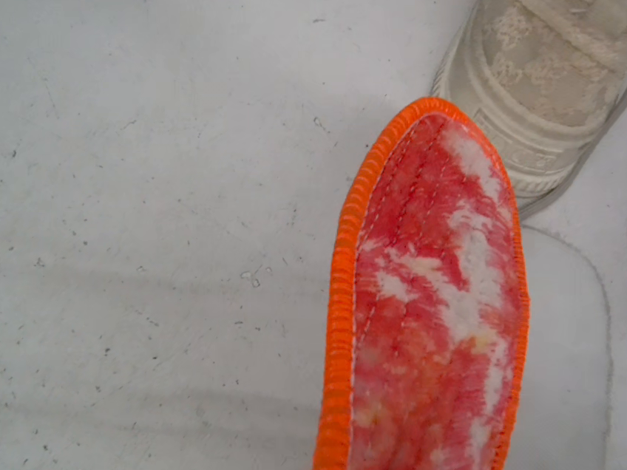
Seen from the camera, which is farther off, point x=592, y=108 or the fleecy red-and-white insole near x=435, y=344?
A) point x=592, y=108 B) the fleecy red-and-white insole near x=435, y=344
A
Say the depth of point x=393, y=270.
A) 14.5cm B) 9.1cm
A
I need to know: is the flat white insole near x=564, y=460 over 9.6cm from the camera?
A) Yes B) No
A
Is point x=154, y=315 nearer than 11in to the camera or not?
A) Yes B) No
A
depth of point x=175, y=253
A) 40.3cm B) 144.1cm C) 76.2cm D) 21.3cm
D
